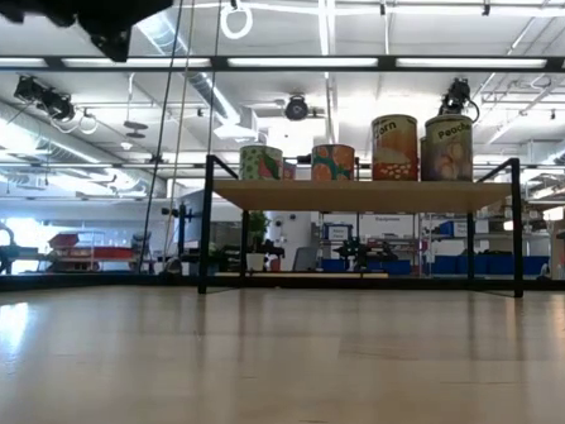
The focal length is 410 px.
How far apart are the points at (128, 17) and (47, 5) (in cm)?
6.1
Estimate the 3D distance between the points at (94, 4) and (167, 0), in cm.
7.0
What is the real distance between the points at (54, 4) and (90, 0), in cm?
3.1
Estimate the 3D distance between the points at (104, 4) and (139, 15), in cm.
3.5
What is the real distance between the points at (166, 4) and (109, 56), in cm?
10.3
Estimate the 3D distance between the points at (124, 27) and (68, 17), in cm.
4.7
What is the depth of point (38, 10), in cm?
35.6
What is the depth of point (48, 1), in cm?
34.5
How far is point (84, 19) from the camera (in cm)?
37.6
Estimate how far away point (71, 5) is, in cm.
36.2
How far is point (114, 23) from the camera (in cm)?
37.1
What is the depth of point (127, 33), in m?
0.437
